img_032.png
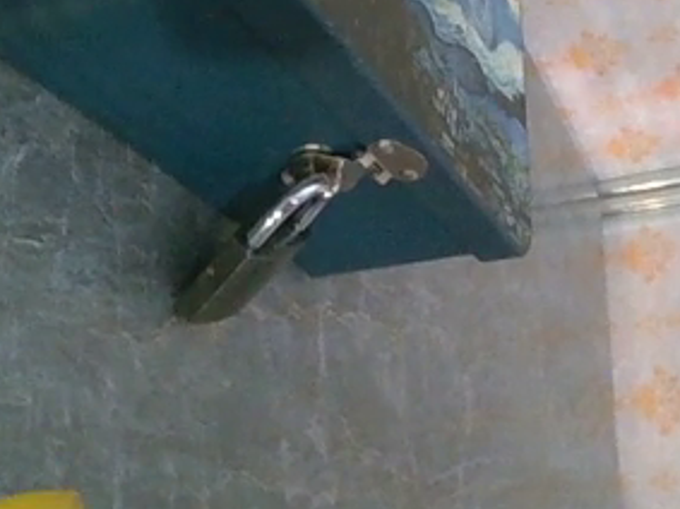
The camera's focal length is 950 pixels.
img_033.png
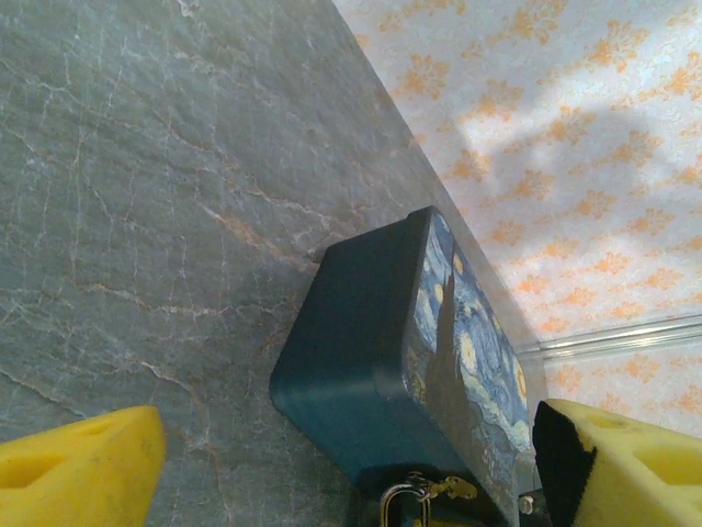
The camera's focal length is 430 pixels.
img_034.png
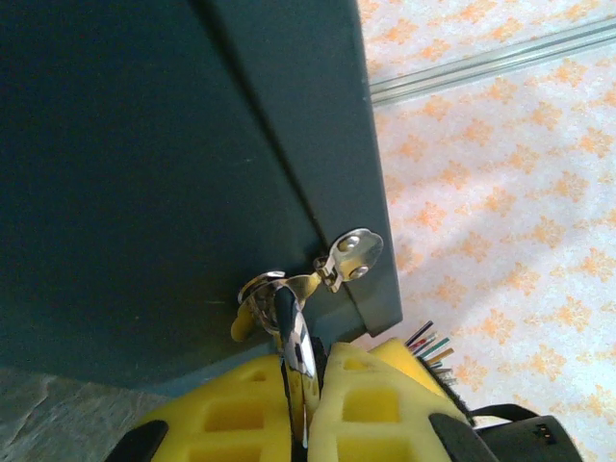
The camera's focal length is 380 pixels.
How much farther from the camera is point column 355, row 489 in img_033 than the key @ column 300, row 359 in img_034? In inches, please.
6.6 inches
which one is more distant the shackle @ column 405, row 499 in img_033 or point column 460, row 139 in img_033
point column 460, row 139 in img_033
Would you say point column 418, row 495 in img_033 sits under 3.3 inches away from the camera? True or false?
false
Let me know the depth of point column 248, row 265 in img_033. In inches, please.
approx. 8.6 inches
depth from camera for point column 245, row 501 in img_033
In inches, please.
approx. 7.0 inches
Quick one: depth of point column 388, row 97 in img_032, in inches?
approx. 8.3 inches
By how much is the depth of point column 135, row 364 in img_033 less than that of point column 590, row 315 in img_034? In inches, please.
18.3 inches
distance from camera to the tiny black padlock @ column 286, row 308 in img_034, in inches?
approx. 3.3 inches
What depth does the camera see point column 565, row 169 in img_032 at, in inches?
approx. 29.2 inches
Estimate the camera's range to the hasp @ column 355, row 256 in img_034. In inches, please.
approx. 4.2 inches
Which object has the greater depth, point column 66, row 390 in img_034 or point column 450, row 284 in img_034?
point column 450, row 284 in img_034
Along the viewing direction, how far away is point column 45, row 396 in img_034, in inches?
approx. 4.7 inches
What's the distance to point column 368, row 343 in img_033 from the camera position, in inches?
approx. 7.3 inches
